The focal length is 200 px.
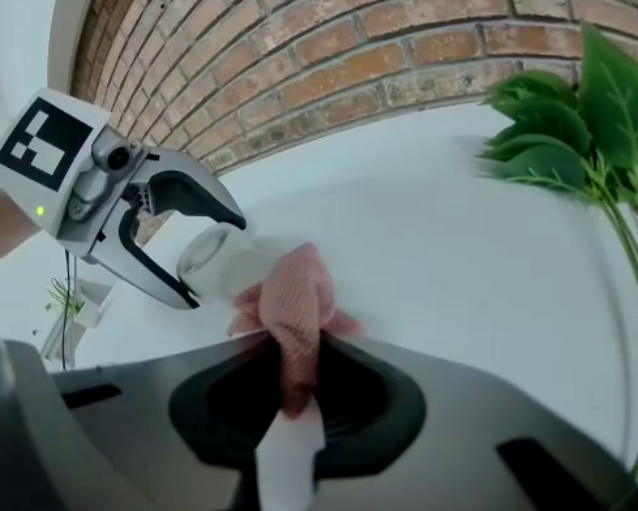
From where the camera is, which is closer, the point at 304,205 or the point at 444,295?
the point at 444,295

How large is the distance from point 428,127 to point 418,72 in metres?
0.11

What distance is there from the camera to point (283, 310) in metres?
0.10

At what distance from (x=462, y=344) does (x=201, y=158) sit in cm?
65.2

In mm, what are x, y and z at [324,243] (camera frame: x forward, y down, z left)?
(166, -10, -5)

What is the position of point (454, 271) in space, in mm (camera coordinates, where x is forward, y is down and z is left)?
(105, 11, -80)

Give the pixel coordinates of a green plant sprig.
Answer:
[596, 137]

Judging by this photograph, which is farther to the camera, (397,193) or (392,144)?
(392,144)

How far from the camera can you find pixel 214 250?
149mm

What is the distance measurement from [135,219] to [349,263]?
17.4cm

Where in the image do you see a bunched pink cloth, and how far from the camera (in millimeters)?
[295,299], 98 millimeters

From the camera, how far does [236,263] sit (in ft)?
0.49

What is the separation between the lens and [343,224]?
17.0 cm

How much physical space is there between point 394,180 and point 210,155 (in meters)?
0.51

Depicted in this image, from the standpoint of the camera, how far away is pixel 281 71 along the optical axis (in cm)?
25.8

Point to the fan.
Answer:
[206,252]

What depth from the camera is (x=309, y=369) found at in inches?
3.59

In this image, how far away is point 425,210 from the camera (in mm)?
142

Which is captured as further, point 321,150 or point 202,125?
point 202,125

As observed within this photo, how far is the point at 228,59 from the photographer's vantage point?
0.801ft
